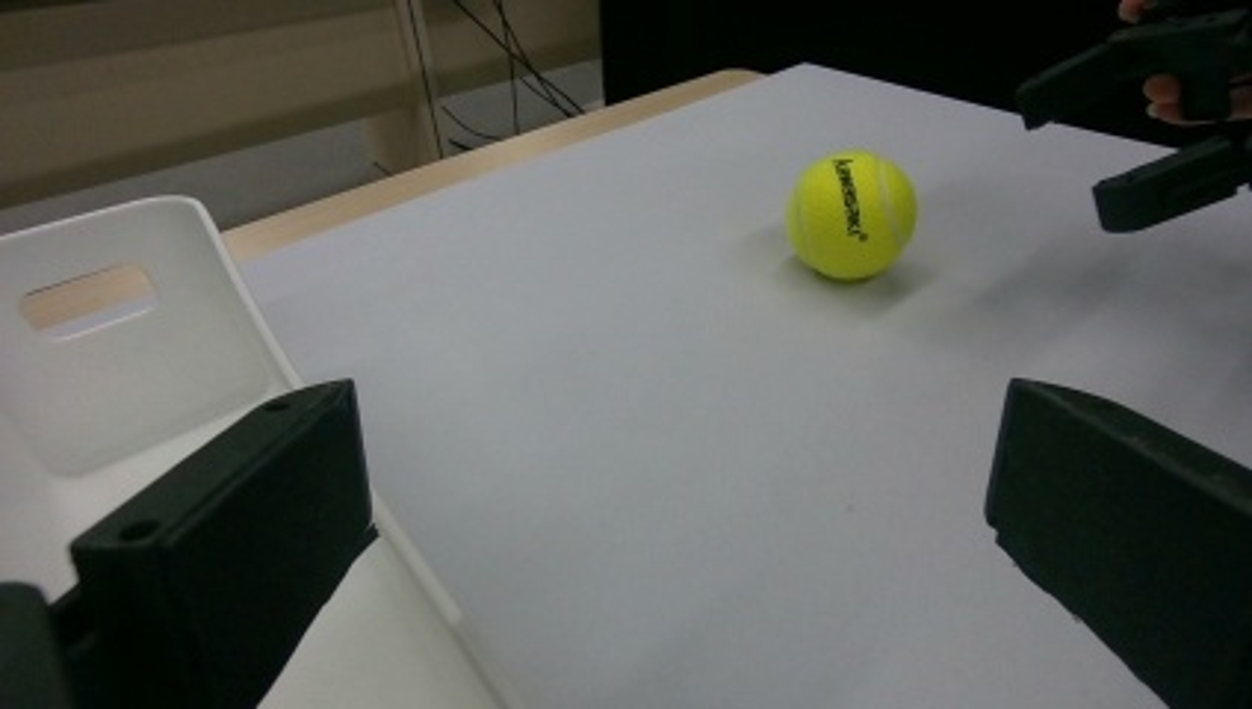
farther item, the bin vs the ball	the ball
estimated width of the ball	6.5 cm
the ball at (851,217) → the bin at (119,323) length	32.9 cm
